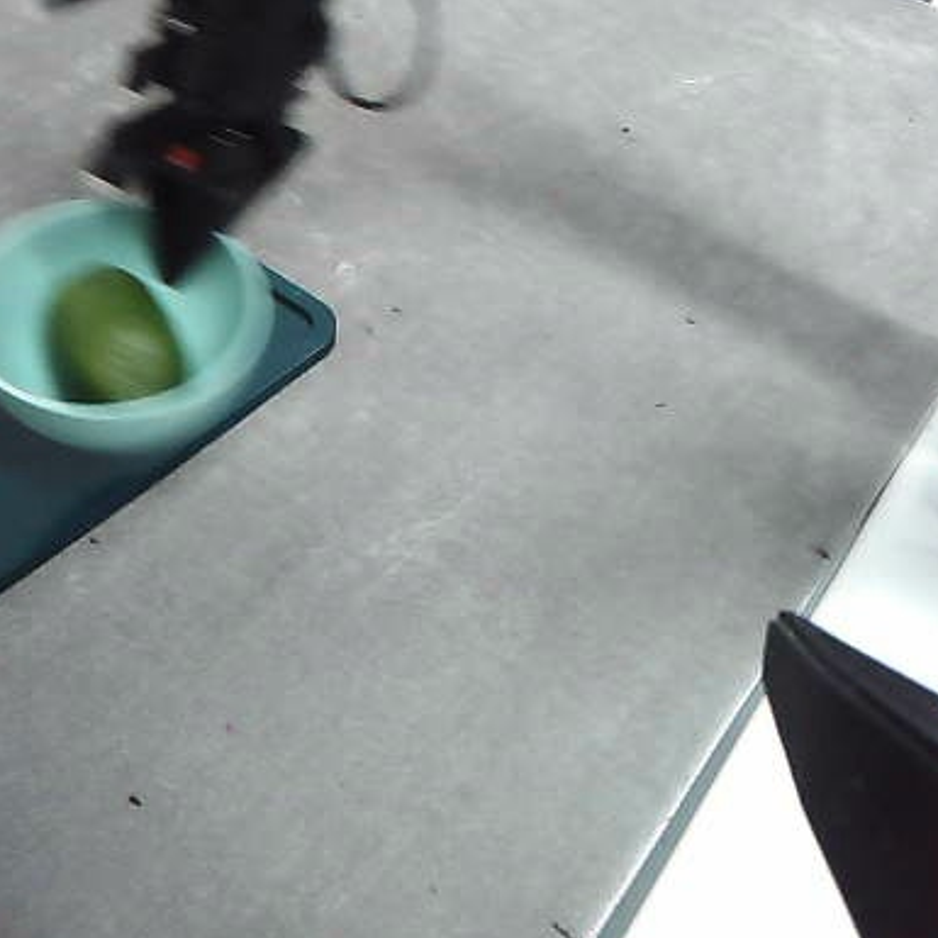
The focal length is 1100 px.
Which edge of the avocado, right or left as the camera sees it, should a person grab to hold it at the end farthest from the gripper?
left
Suppose a robot drags the bowl located at (203,366) a little to the right. Relative to the image, is that away from the centre or toward the centre?
toward the centre
Someone directly behind the camera, looking where it looks, wants to face the avocado. Should they turn right or left?
left
